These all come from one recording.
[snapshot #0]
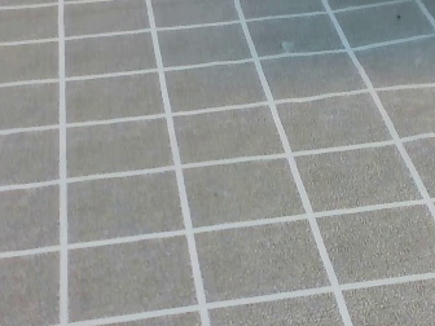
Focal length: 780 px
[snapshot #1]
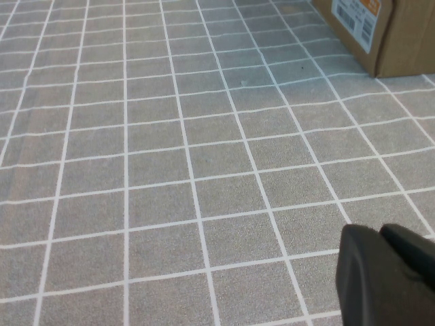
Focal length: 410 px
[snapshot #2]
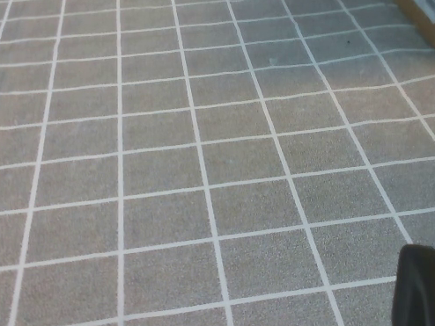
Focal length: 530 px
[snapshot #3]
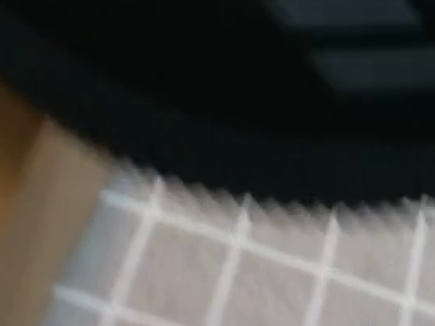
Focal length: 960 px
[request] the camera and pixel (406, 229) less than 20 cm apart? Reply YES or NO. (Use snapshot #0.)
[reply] NO
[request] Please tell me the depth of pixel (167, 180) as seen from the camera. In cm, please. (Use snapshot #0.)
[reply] approximately 33.1 cm
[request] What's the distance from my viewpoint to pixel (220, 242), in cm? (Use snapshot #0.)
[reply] approximately 30.2 cm
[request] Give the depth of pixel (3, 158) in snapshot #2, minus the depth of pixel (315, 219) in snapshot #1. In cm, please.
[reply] 5.6 cm
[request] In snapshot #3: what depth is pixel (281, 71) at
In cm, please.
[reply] approximately 17.6 cm
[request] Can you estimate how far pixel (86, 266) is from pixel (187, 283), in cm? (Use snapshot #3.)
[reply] approximately 4.2 cm
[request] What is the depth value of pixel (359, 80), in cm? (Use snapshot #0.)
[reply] approximately 38.4 cm
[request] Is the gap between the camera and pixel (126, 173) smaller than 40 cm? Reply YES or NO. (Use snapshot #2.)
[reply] YES
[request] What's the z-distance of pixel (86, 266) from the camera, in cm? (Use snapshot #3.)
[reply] approximately 41.0 cm
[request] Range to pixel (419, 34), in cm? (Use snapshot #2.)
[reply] approximately 42.6 cm
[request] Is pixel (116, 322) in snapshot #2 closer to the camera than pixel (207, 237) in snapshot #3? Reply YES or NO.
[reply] YES
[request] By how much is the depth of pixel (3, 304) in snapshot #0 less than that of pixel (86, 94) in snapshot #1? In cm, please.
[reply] 11.5 cm
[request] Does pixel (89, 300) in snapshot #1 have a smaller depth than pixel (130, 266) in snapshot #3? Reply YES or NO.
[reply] YES
